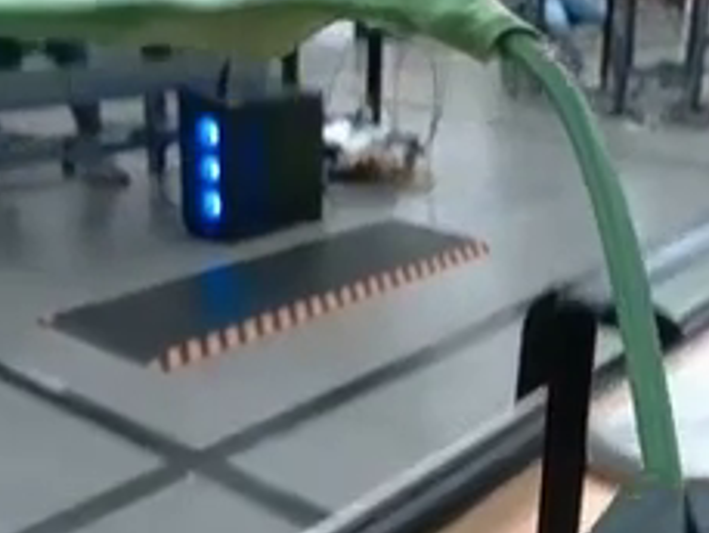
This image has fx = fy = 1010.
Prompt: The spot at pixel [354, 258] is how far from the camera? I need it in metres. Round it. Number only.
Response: 3.4

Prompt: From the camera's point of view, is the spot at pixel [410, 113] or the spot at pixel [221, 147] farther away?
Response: spot at pixel [410, 113]

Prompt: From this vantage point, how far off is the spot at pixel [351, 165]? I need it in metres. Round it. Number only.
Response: 4.2

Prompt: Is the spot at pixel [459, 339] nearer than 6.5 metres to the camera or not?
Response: Yes.

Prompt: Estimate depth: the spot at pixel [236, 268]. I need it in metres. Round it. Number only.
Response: 3.3

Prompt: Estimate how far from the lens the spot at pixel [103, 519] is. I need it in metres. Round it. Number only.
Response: 2.0

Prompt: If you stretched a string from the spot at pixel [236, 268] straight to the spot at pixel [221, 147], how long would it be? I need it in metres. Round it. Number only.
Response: 0.4

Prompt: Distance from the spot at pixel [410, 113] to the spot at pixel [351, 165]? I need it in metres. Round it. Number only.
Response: 1.0

